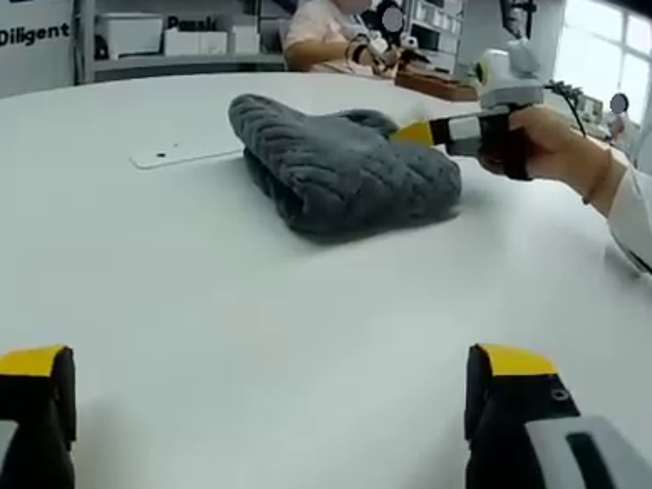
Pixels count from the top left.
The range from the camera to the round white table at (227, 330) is 17.4 cm.
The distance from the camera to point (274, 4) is 250.2 cm.
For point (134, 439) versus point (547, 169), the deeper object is point (547, 169).
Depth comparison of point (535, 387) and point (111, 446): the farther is point (111, 446).
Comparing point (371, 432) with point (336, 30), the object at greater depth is point (336, 30).
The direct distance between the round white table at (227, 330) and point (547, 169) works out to 34.3 cm.
